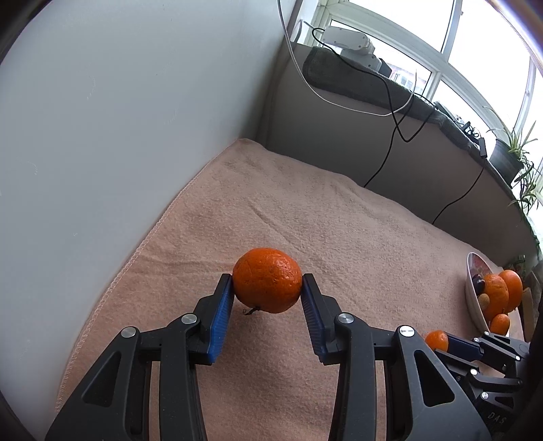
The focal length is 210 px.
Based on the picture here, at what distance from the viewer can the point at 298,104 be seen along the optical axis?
36.4 centimetres

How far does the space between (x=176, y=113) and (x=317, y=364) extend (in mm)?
196

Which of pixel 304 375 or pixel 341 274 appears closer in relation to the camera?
pixel 304 375

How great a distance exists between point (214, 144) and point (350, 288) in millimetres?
204

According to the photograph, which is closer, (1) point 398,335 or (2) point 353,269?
(1) point 398,335

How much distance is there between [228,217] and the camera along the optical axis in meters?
0.183

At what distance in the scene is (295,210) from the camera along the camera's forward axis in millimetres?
216

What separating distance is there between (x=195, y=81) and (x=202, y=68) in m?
0.013

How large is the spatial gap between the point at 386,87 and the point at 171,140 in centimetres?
39.5

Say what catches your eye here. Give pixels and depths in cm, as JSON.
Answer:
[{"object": "grey ledge", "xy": [356, 81], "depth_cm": 29.9}, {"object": "large orange mandarin", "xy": [267, 280], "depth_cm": 10.1}, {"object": "pink towel", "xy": [305, 210], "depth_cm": 21.9}, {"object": "white wall", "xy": [102, 119], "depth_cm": 6.1}]

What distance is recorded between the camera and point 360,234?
216 mm

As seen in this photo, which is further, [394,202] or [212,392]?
[394,202]

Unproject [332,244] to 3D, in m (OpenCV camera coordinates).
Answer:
(0.063, 0.018, 0.194)

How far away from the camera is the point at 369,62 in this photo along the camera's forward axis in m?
0.287

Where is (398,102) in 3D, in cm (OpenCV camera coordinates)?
(25.8, -24.1, 29.5)

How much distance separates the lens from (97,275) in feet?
0.298

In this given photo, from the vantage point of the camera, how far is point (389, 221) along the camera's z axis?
0.253 meters

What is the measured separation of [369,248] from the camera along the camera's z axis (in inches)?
8.08
